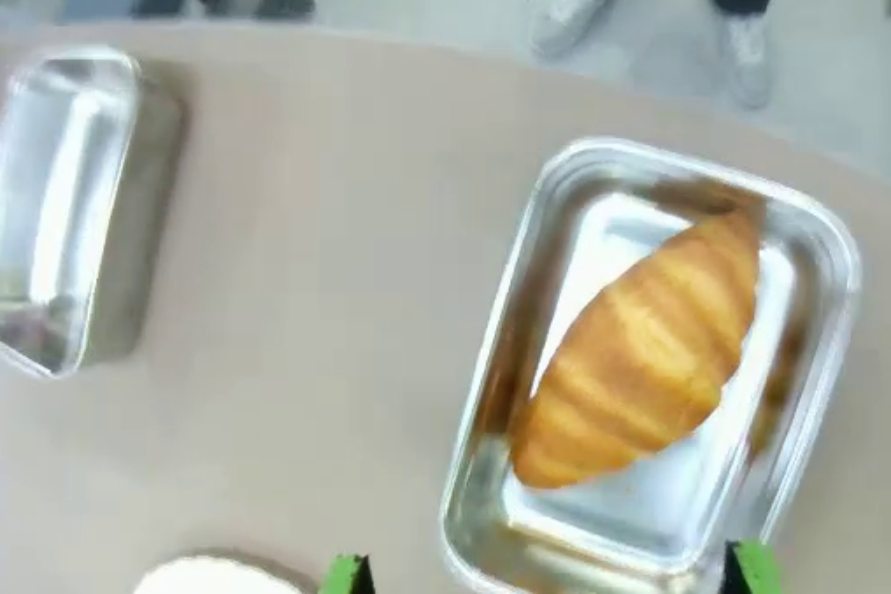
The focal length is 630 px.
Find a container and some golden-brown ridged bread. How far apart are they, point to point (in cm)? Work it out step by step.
Container: pixel (616, 552), depth ≈ 29.4 cm
Golden-brown ridged bread: pixel (637, 375), depth ≈ 23.7 cm
Gap in the image plane ≈ 8.3 cm
Depth gap = 29.4 - 23.7 = 5.7 cm
Straight-line distance = √(gap in the image plane² + depth gap²) = √(8.3² + 5.7²) = 10.1 cm
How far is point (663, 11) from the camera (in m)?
1.04
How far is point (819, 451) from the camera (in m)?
0.27
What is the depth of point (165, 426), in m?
0.34
